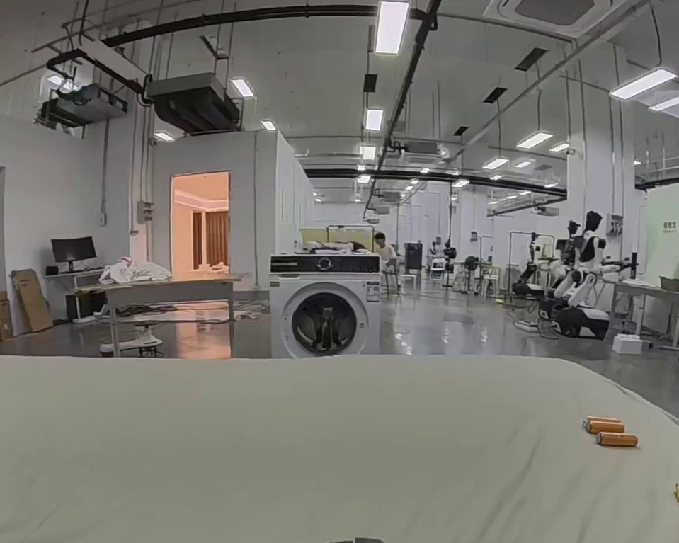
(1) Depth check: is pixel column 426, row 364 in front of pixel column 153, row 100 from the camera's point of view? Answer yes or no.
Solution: Yes.
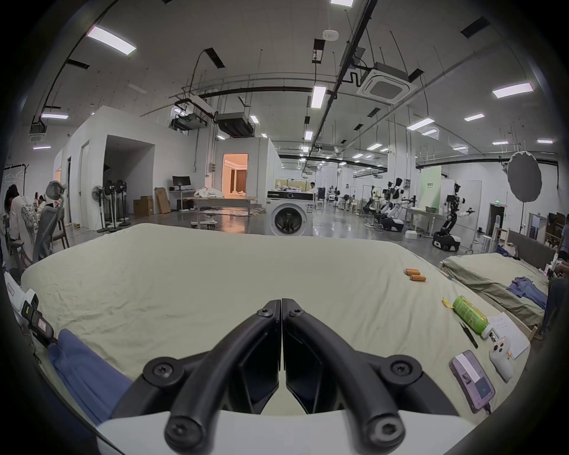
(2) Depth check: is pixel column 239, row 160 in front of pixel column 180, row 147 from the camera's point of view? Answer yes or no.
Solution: No.
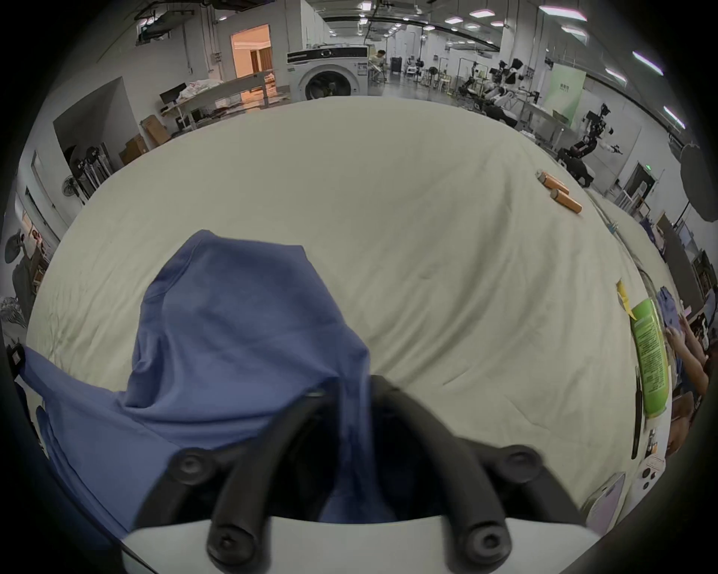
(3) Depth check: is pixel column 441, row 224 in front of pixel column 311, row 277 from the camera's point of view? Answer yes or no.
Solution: No.
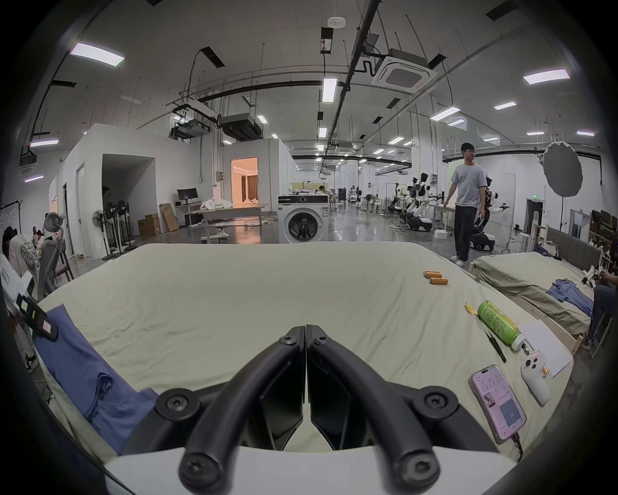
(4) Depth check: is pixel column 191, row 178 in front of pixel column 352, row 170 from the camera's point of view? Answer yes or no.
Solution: Yes.
